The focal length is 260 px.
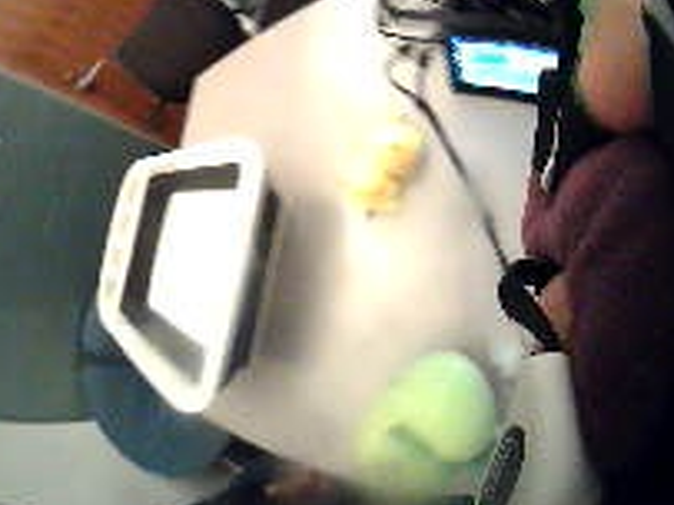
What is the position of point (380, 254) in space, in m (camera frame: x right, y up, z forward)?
(0.048, -0.002, 0.293)

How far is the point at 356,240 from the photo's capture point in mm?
304

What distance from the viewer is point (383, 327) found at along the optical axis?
0.943 feet

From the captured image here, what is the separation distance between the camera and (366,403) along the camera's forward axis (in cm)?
28.6

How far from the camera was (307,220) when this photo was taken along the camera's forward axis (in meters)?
0.33

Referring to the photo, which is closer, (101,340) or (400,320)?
(400,320)

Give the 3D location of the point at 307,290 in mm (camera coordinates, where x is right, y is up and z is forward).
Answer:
(-36, -48, 325)

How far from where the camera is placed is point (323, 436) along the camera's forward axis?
0.30 metres

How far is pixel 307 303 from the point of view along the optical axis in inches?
12.74

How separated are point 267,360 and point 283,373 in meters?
0.03

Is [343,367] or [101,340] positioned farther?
[101,340]

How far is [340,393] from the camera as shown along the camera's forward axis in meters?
0.30

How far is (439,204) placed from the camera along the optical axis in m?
0.27

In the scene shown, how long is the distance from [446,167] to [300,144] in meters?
0.20

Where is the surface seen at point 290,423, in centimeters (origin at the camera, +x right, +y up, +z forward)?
(-5.1, -23.8, 32.1)

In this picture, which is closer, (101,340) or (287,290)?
(287,290)

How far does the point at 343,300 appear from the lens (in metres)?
0.31

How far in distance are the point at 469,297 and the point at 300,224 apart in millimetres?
215

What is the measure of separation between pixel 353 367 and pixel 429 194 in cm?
21.0

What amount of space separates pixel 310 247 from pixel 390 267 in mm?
101

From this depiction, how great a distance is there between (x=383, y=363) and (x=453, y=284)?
11.2cm
